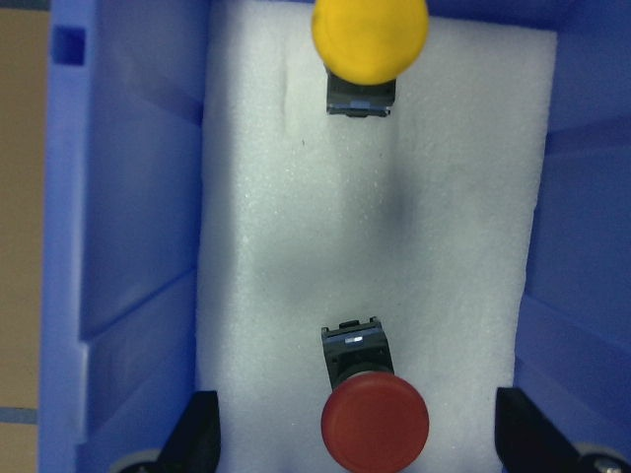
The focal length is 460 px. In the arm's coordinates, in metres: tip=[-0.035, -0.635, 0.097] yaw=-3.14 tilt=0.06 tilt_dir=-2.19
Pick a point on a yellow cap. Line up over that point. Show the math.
Yellow cap: pixel (369, 39)
Spot straight below the gripper: (353, 402)
Gap right in the image ≈ 0.006 m
Gap up in the image ≈ 0.122 m
Image right, in the arm's axes = (cos(yaw), sin(yaw)) = (cos(-3.14), sin(-3.14)) = (-1.000, -0.002)
Image up, in the arm's axes = (-sin(yaw), cos(yaw)) = (0.002, -1.000)
Move = gap right × image right + gap up × image up = 0.006 × (-1.000, -0.002) + 0.122 × (0.002, -1.000) = (-0.006, -0.122) m
Target = tip + move = (-0.035, -0.635) + (-0.006, -0.122) = (-0.041, -0.757) m
Distance to move = √((-0.006)² + (-0.122)²) = 0.122 m
Lined up before moving (within 0.02 m)? 0.122 ≥ 0.02, so no
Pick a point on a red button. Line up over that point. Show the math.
Red button: pixel (376, 419)
Spot straight below the gripper: (353, 402)
Gap right in the image ≈ 0.008 m
Gap up in the image ≈ -0.006 m
Image right, in the arm's axes = (cos(yaw), sin(yaw)) = (cos(-3.14), sin(-3.14)) = (-1.000, -0.002)
Image up, in the arm's axes = (-sin(yaw), cos(yaw)) = (0.002, -1.000)
Move = gap right × image right + gap up × image up = 0.008 × (-1.000, -0.002) + (-0.006) × (0.002, -1.000) = (-0.008, 0.006) m
Target = tip + move = (-0.035, -0.635) + (-0.008, 0.006) = (-0.043, -0.629) m
Distance to move = √((-0.008)² + 0.006²) = 0.010 m
Lined up before moving (within 0.02 m)? 0.010 < 0.02, so yes
